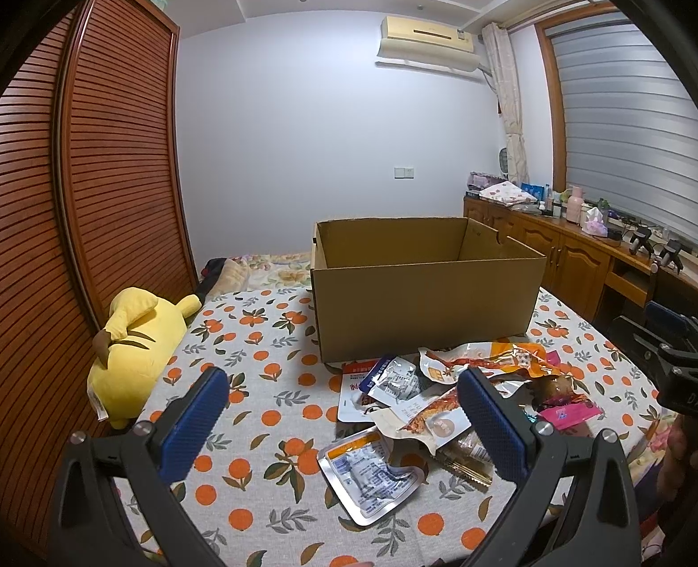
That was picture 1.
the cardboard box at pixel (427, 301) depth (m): 0.30
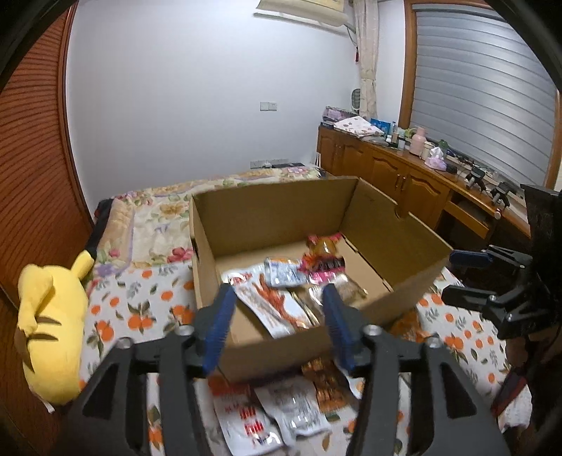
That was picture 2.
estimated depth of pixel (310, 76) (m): 1.74
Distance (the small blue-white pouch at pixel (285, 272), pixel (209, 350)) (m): 0.26
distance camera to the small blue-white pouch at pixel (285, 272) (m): 0.33
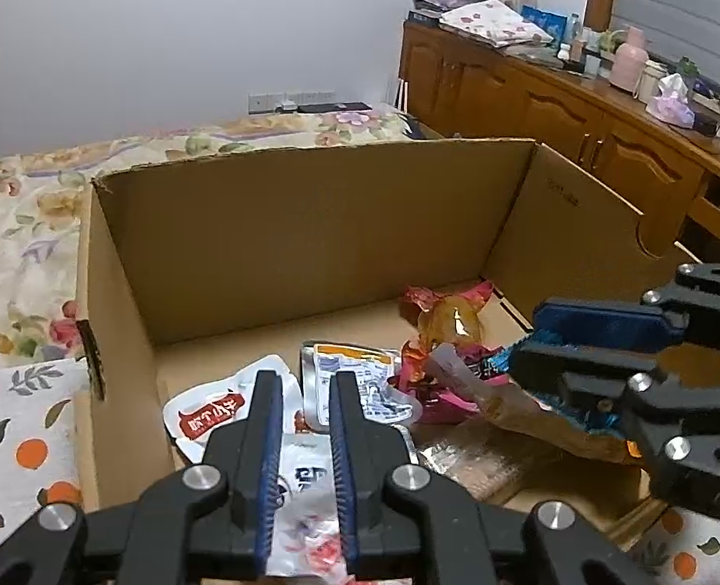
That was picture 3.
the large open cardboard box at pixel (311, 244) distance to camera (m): 0.29
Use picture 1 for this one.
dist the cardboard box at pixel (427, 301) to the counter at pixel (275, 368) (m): 0.20
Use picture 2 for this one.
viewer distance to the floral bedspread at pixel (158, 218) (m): 0.94
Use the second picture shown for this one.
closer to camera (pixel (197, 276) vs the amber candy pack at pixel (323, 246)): pixel (197, 276)
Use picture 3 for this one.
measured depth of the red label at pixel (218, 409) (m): 0.24
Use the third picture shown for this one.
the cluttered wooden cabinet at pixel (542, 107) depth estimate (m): 1.48
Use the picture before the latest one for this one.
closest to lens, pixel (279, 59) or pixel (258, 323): pixel (258, 323)
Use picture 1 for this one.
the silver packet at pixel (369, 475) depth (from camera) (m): 0.17
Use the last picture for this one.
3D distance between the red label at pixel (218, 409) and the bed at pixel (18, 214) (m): 0.88
